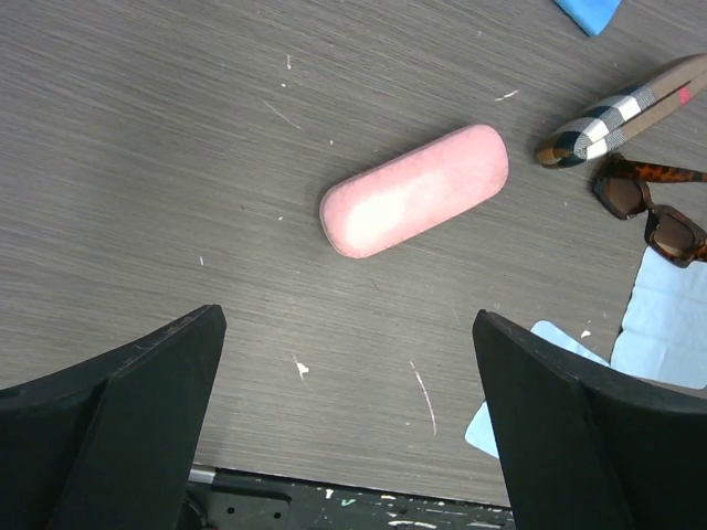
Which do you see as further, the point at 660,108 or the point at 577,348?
the point at 577,348

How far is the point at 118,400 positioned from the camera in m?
0.083

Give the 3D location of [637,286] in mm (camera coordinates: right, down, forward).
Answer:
(285, 20, 430)

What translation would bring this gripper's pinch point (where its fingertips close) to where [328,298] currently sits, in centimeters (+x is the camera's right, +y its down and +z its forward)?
(-1.9, 1.0, 21.4)

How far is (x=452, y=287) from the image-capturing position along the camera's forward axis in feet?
1.267

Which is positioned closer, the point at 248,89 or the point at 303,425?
the point at 248,89

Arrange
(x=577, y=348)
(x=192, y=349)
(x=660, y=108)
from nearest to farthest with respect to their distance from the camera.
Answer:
(x=192, y=349) < (x=660, y=108) < (x=577, y=348)

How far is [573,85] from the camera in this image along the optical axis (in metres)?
0.383

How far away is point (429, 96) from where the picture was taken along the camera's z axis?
357 millimetres

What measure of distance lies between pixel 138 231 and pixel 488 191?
0.274m

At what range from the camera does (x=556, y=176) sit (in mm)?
393

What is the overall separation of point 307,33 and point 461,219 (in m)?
0.195

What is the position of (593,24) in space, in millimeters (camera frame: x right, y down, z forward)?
(207, -208, 368)

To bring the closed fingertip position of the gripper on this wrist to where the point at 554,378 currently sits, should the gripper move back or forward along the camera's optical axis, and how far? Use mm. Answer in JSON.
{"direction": "back", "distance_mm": 59}

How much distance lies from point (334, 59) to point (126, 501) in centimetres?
32.7

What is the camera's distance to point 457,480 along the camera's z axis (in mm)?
417

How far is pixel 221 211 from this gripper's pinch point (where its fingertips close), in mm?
218

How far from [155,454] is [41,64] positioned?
316 millimetres

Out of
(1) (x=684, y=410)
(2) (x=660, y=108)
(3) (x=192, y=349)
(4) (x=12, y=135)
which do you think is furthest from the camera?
(2) (x=660, y=108)

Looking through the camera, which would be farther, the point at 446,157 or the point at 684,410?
the point at 446,157

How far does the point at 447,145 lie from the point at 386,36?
102 mm

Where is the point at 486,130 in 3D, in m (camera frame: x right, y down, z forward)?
(0.104, -0.106, 0.337)

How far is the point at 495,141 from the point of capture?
34.0cm

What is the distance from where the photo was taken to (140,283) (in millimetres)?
329

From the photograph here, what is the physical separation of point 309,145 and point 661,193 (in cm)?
34.7

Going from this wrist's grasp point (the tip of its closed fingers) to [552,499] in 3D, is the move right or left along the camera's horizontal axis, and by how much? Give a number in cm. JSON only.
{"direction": "right", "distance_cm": 4.4}

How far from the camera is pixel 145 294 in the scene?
0.330 metres
